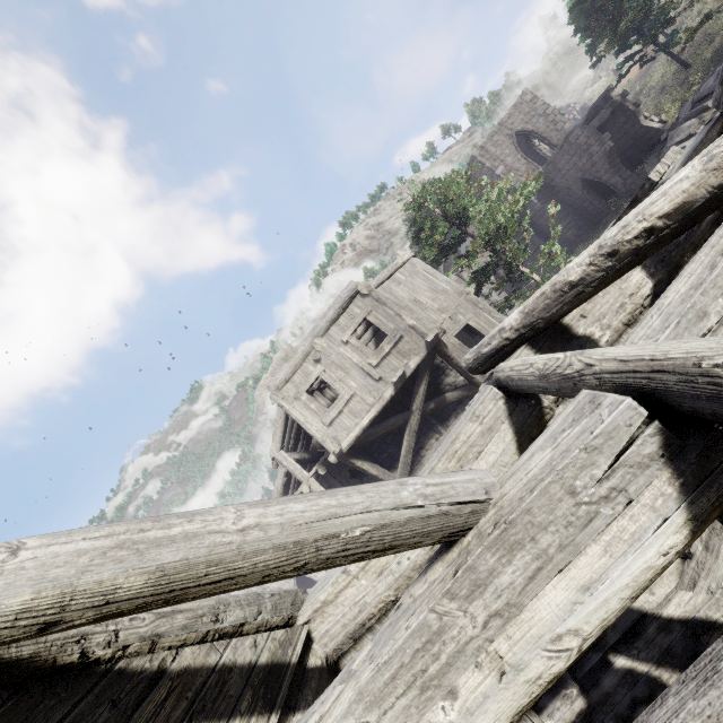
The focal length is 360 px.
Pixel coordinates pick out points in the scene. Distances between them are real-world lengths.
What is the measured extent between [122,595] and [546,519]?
2.31 meters

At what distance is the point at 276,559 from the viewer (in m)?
1.99

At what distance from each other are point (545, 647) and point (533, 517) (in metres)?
0.70

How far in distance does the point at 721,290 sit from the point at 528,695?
8.86 ft

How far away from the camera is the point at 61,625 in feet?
5.57

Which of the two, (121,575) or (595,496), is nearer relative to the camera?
(121,575)

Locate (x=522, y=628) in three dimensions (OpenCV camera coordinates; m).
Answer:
(0.94, 1.57, 2.12)

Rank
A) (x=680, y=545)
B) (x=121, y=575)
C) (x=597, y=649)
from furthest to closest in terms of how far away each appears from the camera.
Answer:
(x=597, y=649)
(x=680, y=545)
(x=121, y=575)

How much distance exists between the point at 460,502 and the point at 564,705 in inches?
168

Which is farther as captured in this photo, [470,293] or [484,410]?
[470,293]

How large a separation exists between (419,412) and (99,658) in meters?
9.85

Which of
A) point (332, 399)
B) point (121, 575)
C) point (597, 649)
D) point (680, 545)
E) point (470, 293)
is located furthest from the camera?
point (332, 399)

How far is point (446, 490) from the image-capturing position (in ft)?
8.03

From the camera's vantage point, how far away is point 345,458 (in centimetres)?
1141

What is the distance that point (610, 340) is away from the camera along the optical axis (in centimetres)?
467

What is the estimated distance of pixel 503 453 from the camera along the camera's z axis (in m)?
4.59

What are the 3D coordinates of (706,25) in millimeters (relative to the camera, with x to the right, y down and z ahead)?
(21674, -21107, 22703)

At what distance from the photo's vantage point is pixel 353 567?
4762mm

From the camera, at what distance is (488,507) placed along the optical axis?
247 cm

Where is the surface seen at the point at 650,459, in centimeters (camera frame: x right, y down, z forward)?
(167, 57, 209)

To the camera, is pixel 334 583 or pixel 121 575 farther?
pixel 334 583

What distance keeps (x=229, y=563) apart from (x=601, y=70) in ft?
310

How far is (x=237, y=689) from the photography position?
3469 mm
